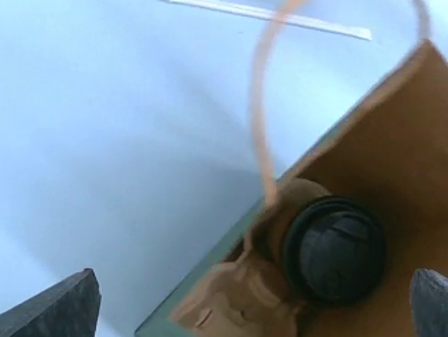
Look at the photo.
The pulp carrier at [238, 317] and the takeout coffee at [336, 249] sit about 12.4 cm from each other.
The width across the takeout coffee at [336, 249] works out to 8.6 cm.
Of the pulp carrier at [238, 317] and the takeout coffee at [336, 249], the more distant from the viewpoint is the pulp carrier.
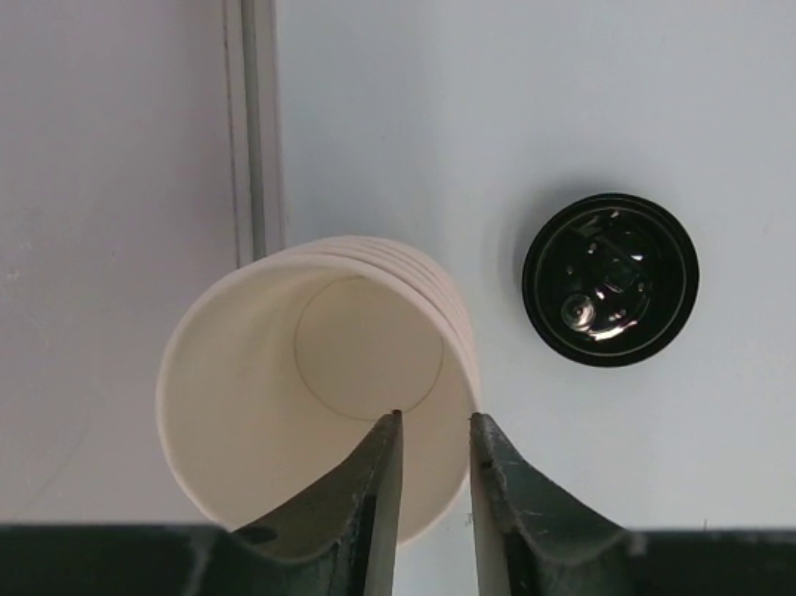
The width across the round black lid at [610, 280] works out to 9.2 cm.
